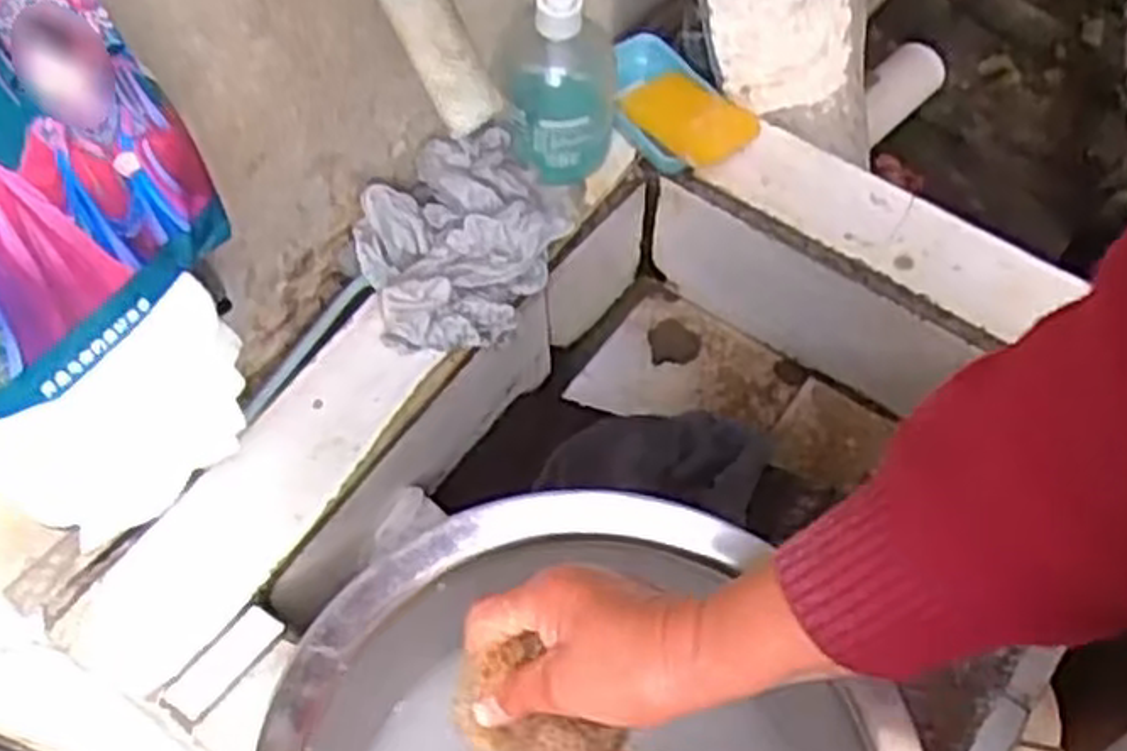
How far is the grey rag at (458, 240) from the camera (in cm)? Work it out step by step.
Opposite edges: (448, 136), (448, 351)
Actual span ≈ 14.3 cm
Span in the image = 351 − 136 = 215 px
Focal length ≈ 1140 px
Depth = focal length × actual span / span in the image = 1140 × 14.3 / 215 = 75.8 cm
